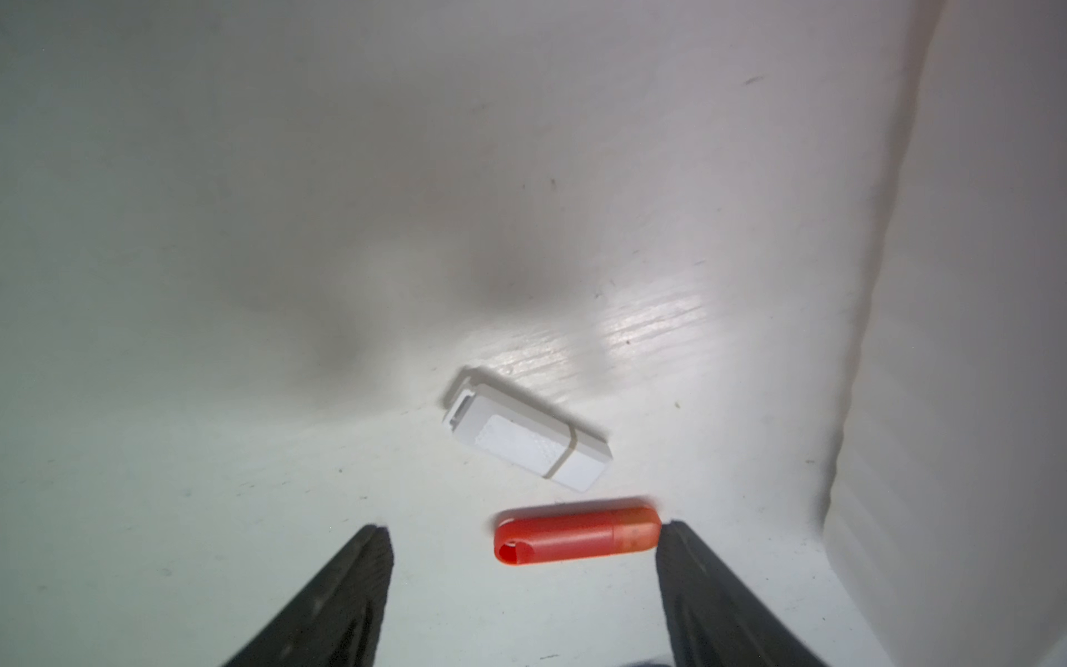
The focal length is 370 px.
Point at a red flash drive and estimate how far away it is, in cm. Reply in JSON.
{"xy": [620, 531], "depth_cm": 13.8}
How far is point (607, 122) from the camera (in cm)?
8.3
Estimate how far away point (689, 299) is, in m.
0.104
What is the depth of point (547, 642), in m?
0.184
